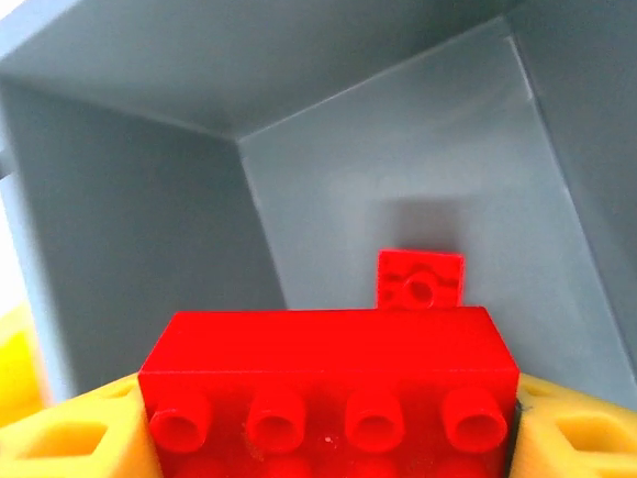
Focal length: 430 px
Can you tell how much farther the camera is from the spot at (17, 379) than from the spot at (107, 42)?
10.4 centimetres
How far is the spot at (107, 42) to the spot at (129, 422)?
9.4 centimetres
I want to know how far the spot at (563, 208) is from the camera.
16.0 centimetres
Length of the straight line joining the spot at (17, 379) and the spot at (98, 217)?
14.3 centimetres
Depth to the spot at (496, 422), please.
6.5 centimetres
